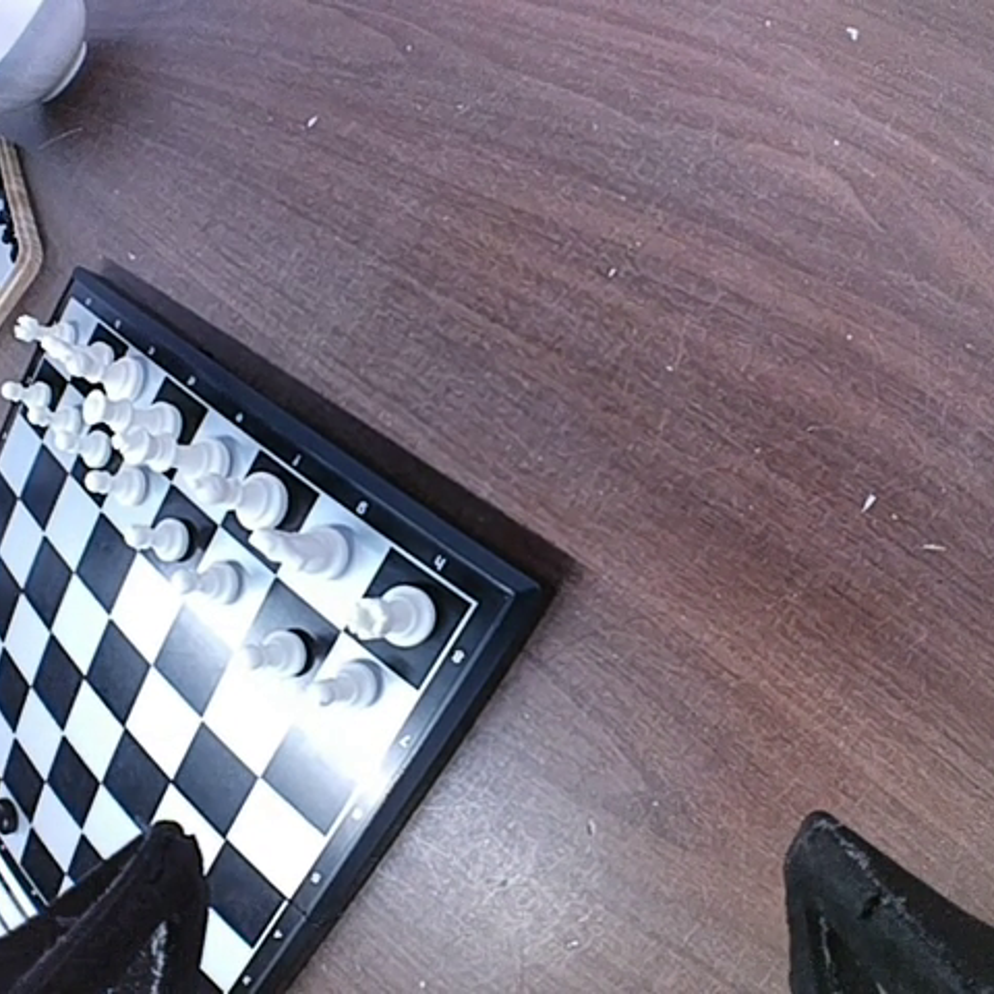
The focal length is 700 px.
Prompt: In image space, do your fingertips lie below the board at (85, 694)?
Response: yes

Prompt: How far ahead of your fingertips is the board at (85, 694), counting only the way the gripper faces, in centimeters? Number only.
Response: 13.6

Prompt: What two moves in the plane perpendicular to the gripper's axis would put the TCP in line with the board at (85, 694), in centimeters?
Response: 16.8 to the left, 9.3 down

